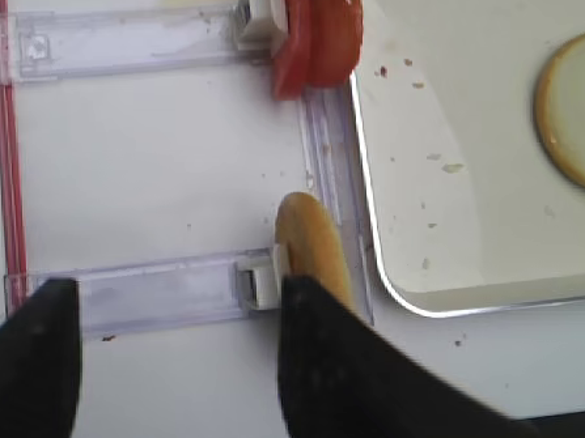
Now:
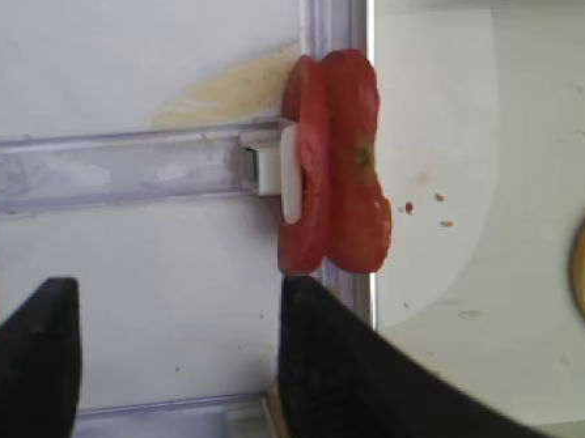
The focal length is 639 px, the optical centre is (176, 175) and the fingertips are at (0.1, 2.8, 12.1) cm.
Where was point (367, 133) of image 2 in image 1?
out of view
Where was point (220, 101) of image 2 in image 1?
out of view
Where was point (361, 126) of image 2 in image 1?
out of view
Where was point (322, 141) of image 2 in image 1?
out of view
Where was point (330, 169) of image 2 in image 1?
out of view
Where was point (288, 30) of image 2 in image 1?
out of view
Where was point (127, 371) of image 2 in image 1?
[141, 229]
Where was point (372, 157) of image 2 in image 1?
out of view
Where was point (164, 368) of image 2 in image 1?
[175, 224]
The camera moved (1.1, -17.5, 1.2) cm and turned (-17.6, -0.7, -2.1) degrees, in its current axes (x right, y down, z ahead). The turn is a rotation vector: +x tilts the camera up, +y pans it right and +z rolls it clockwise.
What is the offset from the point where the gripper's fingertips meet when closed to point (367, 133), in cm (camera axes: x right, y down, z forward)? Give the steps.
Match in image 1: out of view, so can't triangulate
Depth ~ 24.8 cm
Right of the camera = (x - centre x) * depth / focal length = (367 - 176) * 24.8 / 639 = 7.4 cm
Down from the camera = (y - centre y) * depth / focal length = (133 - 175) * 24.8 / 639 = -1.6 cm
Offset = (right, down, depth) - fingertips = (7.4, -1.6, 24.8) - (0.1, 2.8, 12.1) = (7.3, -4.4, 12.7) cm
Would the fingertips close on that exact spot? no
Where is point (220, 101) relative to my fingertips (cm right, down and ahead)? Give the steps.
Match in image 1: out of view, so can't triangulate
Depth ~ 30.1 cm
Right of the camera = (x - centre x) * depth / focal length = (220 - 176) * 30.1 / 639 = 2.1 cm
Down from the camera = (y - centre y) * depth / focal length = (101 - 175) * 30.1 / 639 = -3.5 cm
Offset = (right, down, depth) - fingertips = (2.1, -3.5, 30.1) - (0.1, 2.8, 12.1) = (2.0, -6.3, 18.0) cm
Would the fingertips close on that exact spot? no
